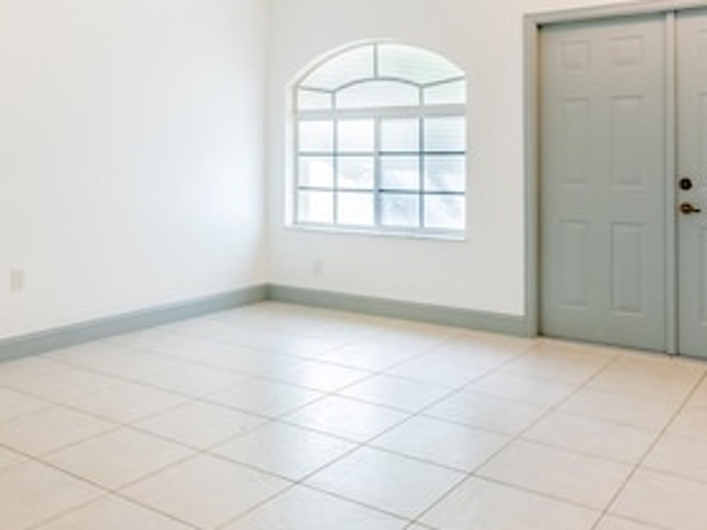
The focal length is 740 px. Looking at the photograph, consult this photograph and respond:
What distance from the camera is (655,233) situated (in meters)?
4.83

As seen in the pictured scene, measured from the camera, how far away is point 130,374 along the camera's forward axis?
416cm

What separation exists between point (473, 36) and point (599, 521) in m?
3.48

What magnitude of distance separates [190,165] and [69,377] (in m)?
1.99

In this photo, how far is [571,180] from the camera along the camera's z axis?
16.6 ft

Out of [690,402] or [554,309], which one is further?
[554,309]

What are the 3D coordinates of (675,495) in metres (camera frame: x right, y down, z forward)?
(1.13, 0.81, 2.92)

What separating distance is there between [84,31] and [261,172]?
2003mm

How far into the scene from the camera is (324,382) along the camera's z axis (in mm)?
4147

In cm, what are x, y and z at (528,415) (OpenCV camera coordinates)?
(80, 69, 371)

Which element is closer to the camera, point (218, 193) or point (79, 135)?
point (79, 135)

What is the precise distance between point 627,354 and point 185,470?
303cm

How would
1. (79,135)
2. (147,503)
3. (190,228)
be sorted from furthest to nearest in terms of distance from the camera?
1. (190,228)
2. (79,135)
3. (147,503)

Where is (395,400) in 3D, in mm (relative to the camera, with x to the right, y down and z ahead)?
(186, 667, 3887)

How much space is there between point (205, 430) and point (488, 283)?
101 inches

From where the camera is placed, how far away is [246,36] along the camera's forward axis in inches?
231

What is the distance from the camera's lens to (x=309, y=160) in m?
6.20

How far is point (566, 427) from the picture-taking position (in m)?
3.56

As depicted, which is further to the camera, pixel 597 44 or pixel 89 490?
pixel 597 44

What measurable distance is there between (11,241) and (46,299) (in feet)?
1.50

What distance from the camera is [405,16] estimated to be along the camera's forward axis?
542 centimetres

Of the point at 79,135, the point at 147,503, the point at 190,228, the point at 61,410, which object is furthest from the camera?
the point at 190,228

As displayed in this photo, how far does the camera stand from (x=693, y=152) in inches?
183
